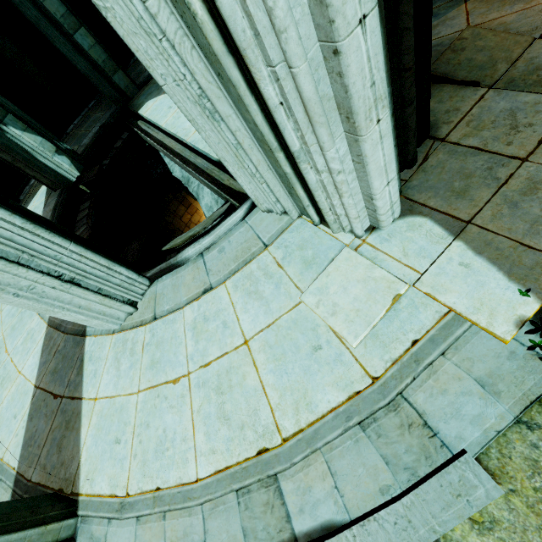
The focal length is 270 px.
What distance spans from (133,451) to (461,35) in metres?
6.47

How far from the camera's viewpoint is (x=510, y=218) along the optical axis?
2.41 meters

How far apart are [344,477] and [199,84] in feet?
11.0

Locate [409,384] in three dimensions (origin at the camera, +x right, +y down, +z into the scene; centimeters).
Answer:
(116, 94, 226)

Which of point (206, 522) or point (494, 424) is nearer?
point (494, 424)

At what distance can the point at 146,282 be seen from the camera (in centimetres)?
434

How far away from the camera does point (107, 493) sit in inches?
123

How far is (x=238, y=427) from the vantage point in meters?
2.76

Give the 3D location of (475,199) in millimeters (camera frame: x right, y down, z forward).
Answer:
(1988, -696, 2635)

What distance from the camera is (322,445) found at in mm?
2361

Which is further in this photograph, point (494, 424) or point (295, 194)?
point (295, 194)

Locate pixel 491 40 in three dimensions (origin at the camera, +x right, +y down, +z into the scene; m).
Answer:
(2.63, -2.75, 3.23)

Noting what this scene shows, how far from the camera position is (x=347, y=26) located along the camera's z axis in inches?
55.1

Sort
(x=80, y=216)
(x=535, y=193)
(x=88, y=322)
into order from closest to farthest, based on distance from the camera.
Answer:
(x=535, y=193), (x=88, y=322), (x=80, y=216)

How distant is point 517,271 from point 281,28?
8.13 ft

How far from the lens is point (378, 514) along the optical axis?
194 centimetres

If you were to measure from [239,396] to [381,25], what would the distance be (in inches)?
129

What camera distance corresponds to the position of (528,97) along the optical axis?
2.80 metres

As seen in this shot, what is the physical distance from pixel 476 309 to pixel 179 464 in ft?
10.6

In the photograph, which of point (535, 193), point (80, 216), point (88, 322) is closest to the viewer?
point (535, 193)

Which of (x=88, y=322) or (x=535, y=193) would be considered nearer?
(x=535, y=193)

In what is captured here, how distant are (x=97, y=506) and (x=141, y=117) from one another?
9536 millimetres

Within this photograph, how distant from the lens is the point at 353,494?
6.97ft
